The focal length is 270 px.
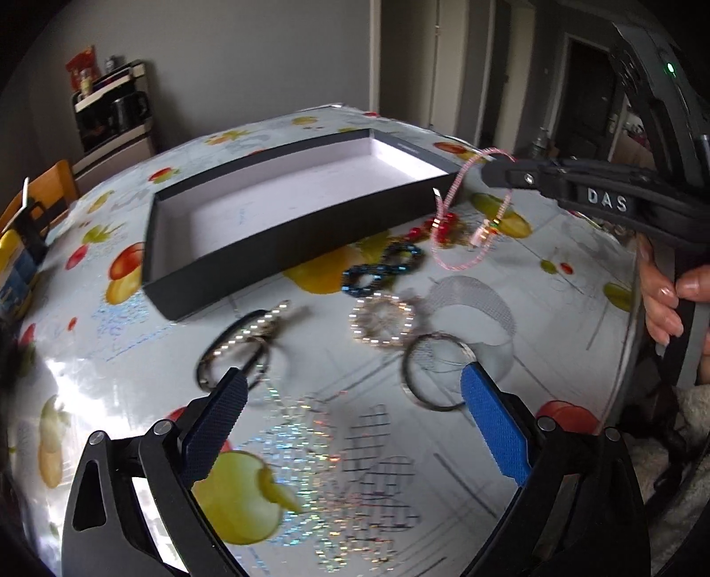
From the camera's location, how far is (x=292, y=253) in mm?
196

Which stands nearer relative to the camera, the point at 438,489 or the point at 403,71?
the point at 438,489

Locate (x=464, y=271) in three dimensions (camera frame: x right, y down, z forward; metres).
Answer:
(0.086, -0.017, 0.203)

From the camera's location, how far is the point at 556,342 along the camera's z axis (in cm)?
15.5

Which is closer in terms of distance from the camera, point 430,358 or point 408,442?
point 408,442

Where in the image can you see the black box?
(284, 235)

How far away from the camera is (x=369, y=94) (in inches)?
56.21

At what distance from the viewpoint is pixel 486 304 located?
18.1 centimetres

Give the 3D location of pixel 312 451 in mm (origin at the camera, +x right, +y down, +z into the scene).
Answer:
(-22, 79, 120)

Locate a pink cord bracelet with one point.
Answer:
[452,199]

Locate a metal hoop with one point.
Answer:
(437,373)

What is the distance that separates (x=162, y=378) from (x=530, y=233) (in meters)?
0.35

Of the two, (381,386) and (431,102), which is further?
(431,102)

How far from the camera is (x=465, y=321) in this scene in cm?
17.1

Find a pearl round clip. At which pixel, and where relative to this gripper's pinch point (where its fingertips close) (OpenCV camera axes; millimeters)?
(383, 320), offset (18, -18, 44)

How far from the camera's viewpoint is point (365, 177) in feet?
0.99

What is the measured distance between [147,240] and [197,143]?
484 millimetres

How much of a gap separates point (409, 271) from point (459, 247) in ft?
0.19

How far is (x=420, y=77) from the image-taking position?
1.77 metres

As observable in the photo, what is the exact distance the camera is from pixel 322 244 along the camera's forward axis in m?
0.21

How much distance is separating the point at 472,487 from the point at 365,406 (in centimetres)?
7.3

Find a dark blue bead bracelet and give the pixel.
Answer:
[381, 270]
